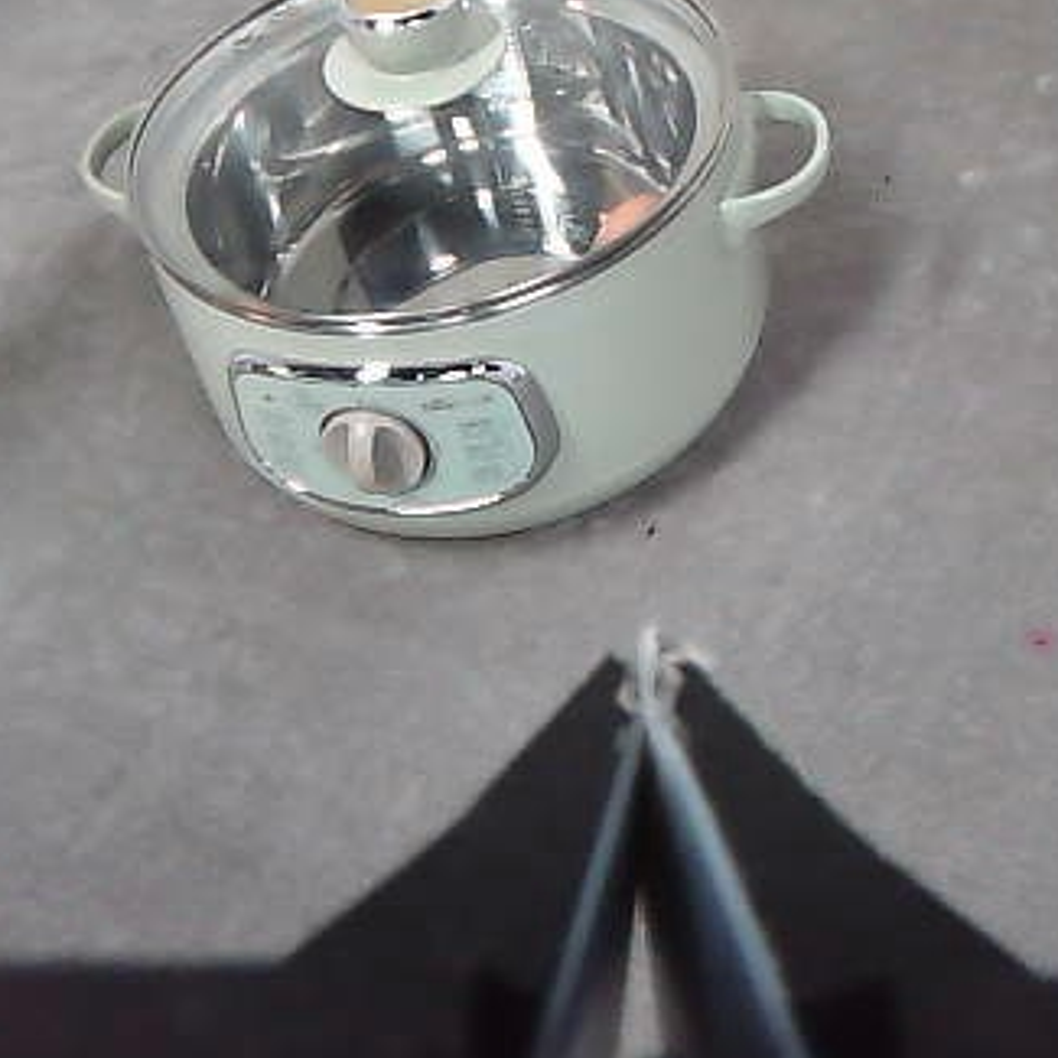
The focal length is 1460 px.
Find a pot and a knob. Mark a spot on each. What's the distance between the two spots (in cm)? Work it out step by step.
Pot: pixel (450, 200), depth ≈ 67.8 cm
Knob: pixel (385, 457), depth ≈ 53.1 cm
Offset across the image ≈ 11.4 cm
Depth offset = 67.8 - 53.1 = 14.7 cm
Total distance = √(offset across the image² + depth offset²) = √(11.4² + 14.7²) = 18.6 cm
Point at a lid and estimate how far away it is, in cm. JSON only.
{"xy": [327, 206], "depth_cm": 65.6}
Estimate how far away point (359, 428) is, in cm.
52.3
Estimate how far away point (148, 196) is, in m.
0.574
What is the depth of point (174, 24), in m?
0.904
